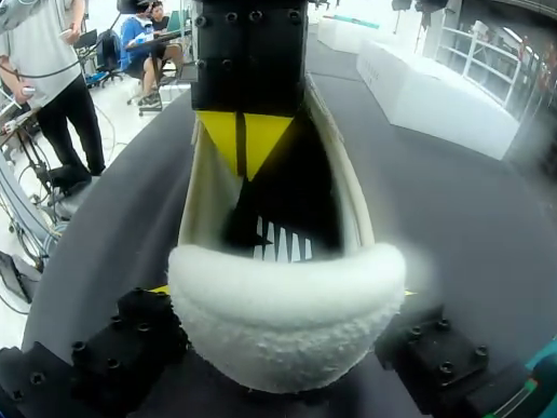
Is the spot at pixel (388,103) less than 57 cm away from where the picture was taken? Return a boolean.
True
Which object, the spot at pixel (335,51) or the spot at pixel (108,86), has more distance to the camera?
The spot at pixel (108,86).
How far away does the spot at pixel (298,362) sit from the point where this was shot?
Approx. 4.9 cm.
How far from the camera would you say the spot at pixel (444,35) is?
Approx. 251.6 cm.
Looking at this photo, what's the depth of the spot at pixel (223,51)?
Approx. 7.5 cm.
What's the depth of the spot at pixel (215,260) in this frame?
Approx. 5.1 cm.
